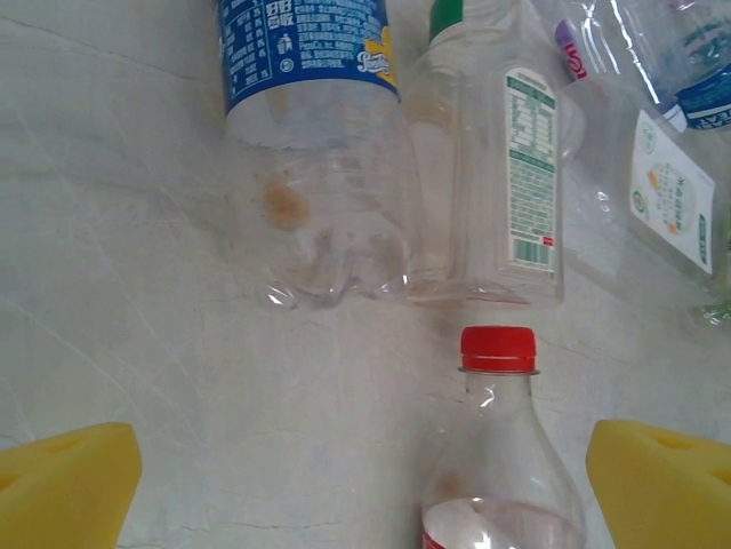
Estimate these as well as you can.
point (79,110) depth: 14.1 cm
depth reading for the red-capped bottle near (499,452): 17.6 cm
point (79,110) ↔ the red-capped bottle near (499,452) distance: 19.3 cm
